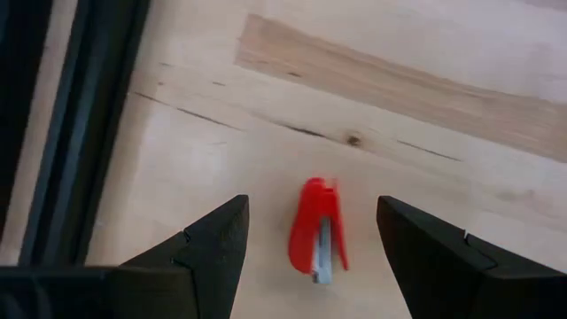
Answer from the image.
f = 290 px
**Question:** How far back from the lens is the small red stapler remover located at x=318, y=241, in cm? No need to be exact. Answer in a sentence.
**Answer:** The distance from the camera to the small red stapler remover located at x=318, y=241 is 13 cm.

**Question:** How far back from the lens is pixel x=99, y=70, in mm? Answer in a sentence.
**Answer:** Pixel x=99, y=70 sits 137 mm from the camera.

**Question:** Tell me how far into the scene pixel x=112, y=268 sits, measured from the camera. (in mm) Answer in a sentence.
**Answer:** From the lens, pixel x=112, y=268 is about 36 mm away.

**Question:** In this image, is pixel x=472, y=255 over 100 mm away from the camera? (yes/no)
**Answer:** no

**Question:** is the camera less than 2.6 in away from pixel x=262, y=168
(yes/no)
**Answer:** no

